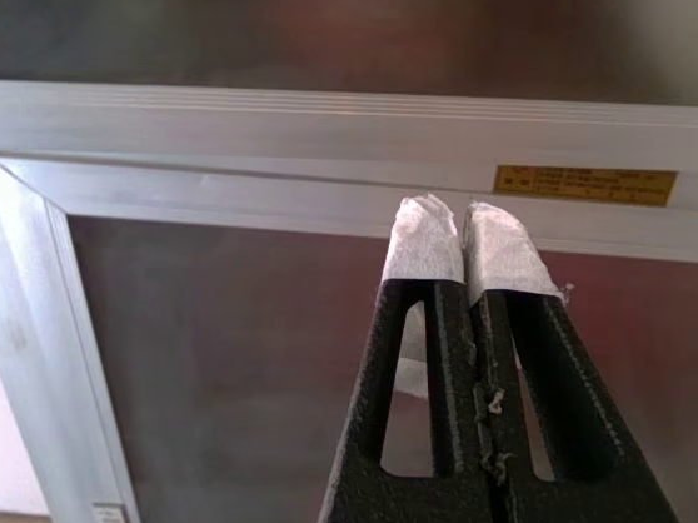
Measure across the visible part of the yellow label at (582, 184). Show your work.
Physical span ≈ 8.9 cm
Endpoints: (494, 181), (673, 189)
Apparent span = √((673 − 494)² + (189 − 181)²) = 179 px
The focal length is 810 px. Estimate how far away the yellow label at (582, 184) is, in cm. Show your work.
Distance from the camera = focal length × physical span / apparent span = 810 × 8.9 / 179 = 40.3 cm
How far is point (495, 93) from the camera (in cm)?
39.7
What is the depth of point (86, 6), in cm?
37.9
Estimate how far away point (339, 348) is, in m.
0.50
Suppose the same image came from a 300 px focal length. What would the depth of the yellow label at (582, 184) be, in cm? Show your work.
Distance from the camera = focal length × physical span / apparent span = 300 × 8.9 / 179 = 14.9 cm
